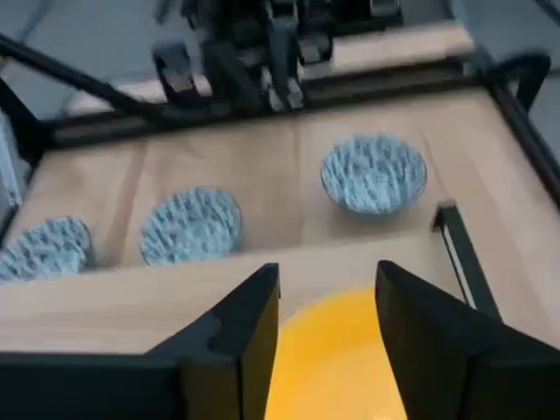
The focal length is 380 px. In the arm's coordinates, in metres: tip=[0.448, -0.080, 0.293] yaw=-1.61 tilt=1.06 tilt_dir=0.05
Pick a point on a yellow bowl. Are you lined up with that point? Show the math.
Yellow bowl: pixel (328, 357)
Where the gripper would land, going straight down: (339, 373)
Gap right in the image: about -0.005 m
Gap up in the image: about 0.007 m
Image right, in the arm's axes = (cos(yaw), sin(yaw)) = (cos(-1.61), sin(-1.61)) = (-0.039, -0.999)
Image up, in the arm's axes = (-sin(yaw), cos(yaw)) = (0.999, -0.039)
Move = gap right * image right + gap up * image up = -0.005 * (-0.039, -0.999) + 0.007 * (0.999, -0.039) = (0.007, 0.005) m
New position = tip + move = (0.448, -0.080) + (0.007, 0.005) = (0.455, -0.075) m
Distance to move = sqrt(0.007^2 + 0.005^2) = 0.009 m
Lined up (within 0.02 m)? 0.009 < 0.02, so yes
